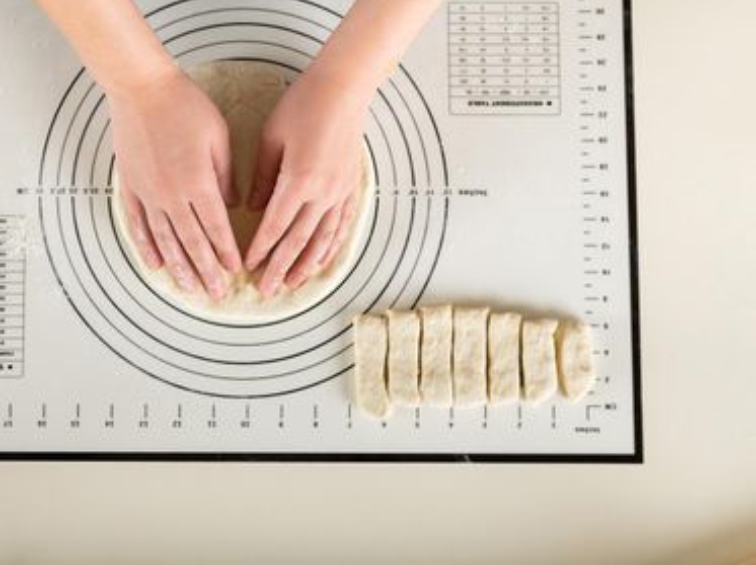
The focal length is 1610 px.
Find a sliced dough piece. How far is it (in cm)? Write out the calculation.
Position in the image: (436, 355)
Edges: (436, 306), (436, 406)
Span in pixels = 406 - 306 = 100 px
True span ≈ 7.3 cm
Distance = focal length * true span / span in pixels = 1610 * 7.3 / 100 = 117.5 cm
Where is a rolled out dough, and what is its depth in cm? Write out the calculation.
Position in the image: (246, 130)
Edges: (246, 61), (254, 323)
Span in pixels = sqrt((254 - 246)^2 + (323 - 61)^2) = 262 px
True span ≈ 19.6 cm
Distance = focal length * true span / span in pixels = 1610 * 19.6 / 262 = 120.4 cm
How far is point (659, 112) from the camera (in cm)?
122.0
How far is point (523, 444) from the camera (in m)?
1.196
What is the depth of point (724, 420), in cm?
120.4
